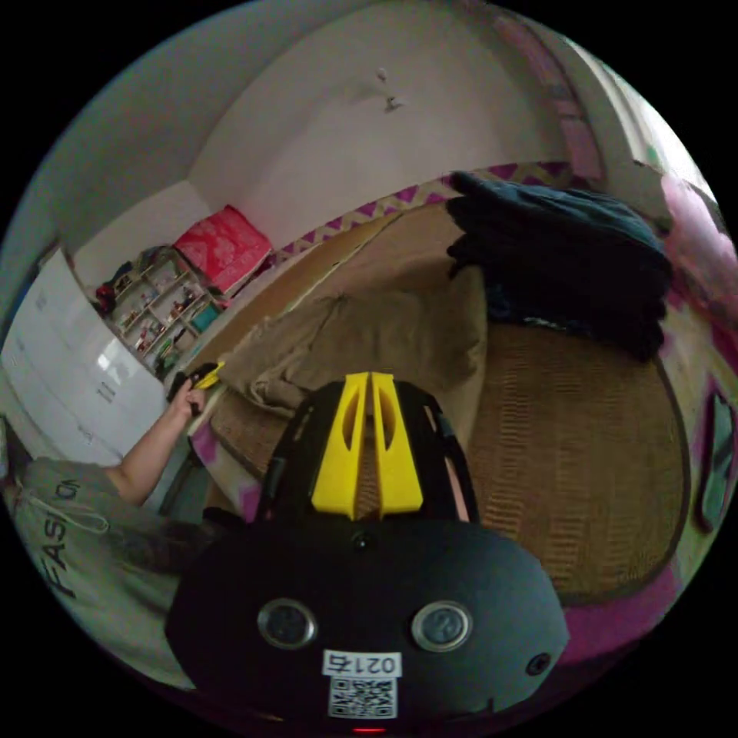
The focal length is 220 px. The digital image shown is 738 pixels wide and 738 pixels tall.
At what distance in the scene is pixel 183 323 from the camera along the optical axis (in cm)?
259.4

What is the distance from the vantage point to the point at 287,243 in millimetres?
2895

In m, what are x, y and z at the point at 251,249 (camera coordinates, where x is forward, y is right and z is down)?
(2.840, -1.794, -1.985)

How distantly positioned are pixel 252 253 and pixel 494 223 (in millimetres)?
3642

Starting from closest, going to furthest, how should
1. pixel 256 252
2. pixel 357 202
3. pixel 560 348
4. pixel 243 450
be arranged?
pixel 560 348 < pixel 243 450 < pixel 357 202 < pixel 256 252

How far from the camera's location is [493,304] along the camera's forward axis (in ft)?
1.233

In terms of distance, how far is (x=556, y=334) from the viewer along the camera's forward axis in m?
0.303

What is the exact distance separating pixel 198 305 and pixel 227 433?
345.4cm

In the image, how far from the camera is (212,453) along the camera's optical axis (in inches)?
19.29

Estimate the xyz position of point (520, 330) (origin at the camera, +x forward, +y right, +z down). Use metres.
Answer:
(0.346, 0.291, -0.085)

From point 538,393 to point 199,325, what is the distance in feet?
12.569

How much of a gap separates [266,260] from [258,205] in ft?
3.104

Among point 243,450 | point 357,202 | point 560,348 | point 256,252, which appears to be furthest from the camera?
point 256,252

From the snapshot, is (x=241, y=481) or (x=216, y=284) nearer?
(x=241, y=481)

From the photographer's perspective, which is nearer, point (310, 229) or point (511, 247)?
point (511, 247)

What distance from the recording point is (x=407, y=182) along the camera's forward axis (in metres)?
1.660

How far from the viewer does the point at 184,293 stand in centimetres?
258.6

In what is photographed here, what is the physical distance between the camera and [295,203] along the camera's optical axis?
232.0cm

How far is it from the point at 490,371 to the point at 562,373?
0.120 m

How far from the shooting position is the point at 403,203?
1807 mm

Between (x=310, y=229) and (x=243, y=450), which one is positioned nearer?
(x=243, y=450)

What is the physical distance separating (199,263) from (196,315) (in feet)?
2.640

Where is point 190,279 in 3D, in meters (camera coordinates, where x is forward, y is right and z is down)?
(2.607, -2.795, -1.528)
